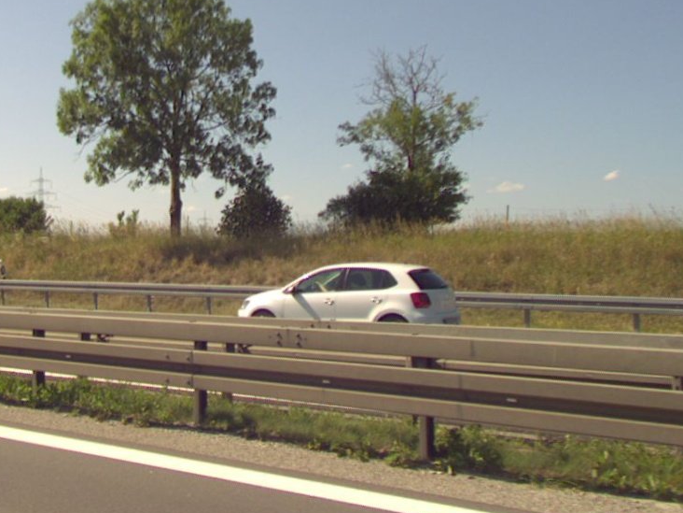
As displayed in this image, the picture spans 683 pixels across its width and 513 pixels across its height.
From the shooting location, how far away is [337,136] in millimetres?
32255

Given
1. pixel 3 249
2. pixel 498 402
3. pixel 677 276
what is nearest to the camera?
pixel 498 402

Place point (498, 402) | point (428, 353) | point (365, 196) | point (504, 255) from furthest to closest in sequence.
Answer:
point (365, 196) → point (504, 255) → point (428, 353) → point (498, 402)

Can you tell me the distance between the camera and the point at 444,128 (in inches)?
1230

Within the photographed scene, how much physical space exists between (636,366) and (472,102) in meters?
26.2

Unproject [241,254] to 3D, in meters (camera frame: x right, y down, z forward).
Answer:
(-3.14, -0.06, 29.16)

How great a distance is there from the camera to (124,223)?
3681 cm

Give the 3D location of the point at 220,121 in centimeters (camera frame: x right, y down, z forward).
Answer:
(-412, -450, 3190)

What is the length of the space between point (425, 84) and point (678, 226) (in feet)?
28.4

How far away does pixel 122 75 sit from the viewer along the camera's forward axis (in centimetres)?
2957

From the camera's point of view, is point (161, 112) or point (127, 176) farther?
point (127, 176)

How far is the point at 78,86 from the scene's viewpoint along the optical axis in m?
30.7

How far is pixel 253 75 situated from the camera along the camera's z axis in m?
35.9

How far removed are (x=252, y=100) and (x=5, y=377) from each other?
79.6 feet

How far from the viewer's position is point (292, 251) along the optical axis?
29.0 metres

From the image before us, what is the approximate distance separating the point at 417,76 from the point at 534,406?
1003 inches

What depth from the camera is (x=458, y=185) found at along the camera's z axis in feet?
103

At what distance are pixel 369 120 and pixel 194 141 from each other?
5.85m

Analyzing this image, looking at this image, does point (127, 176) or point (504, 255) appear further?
point (127, 176)

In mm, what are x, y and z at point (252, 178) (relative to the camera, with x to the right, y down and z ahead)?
(-2951, -2489, 31032)

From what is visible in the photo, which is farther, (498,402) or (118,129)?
(118,129)

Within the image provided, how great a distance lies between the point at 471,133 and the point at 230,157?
771 cm

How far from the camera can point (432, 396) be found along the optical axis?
6.61m
